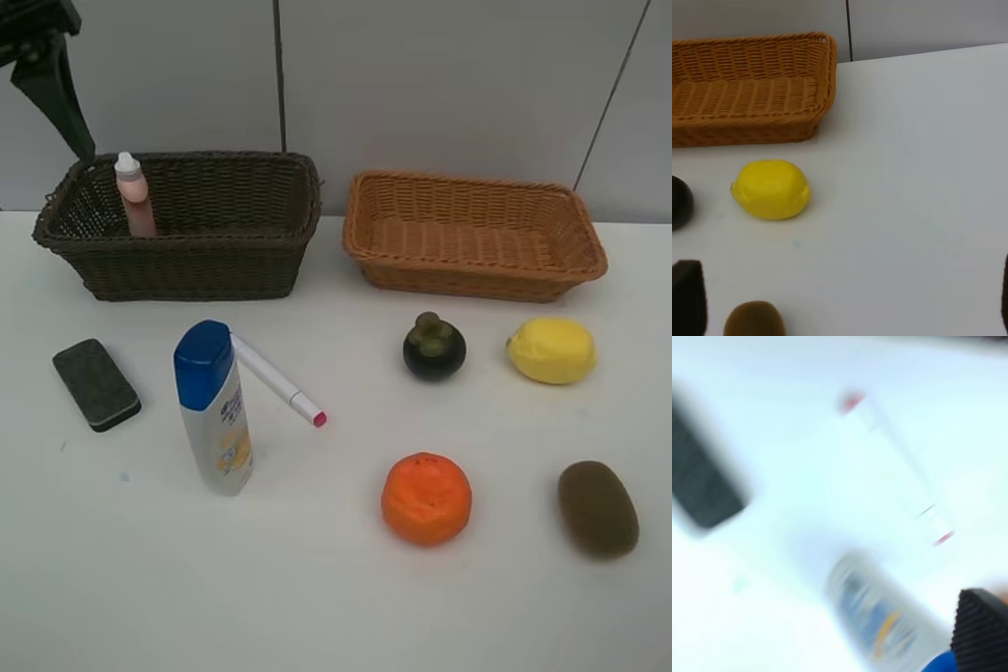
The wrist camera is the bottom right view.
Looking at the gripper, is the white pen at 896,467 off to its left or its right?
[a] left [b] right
b
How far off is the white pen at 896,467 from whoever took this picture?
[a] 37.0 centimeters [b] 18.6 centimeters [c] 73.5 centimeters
a
